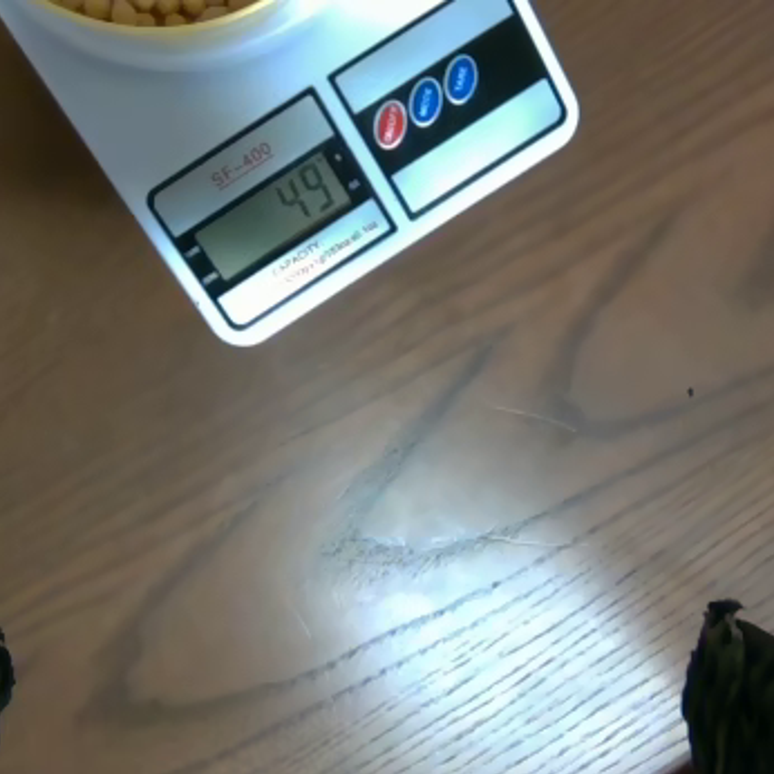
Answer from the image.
- How distant is the scale at pixel (x=296, y=157) from the gripper fingertips?
[A] 100 mm [B] 28 mm [C] 52 mm [D] 190 mm
- [D]
- How distant is the display at pixel (x=291, y=204) from the gripper fingertips?
[A] 130 mm [B] 186 mm
- [B]
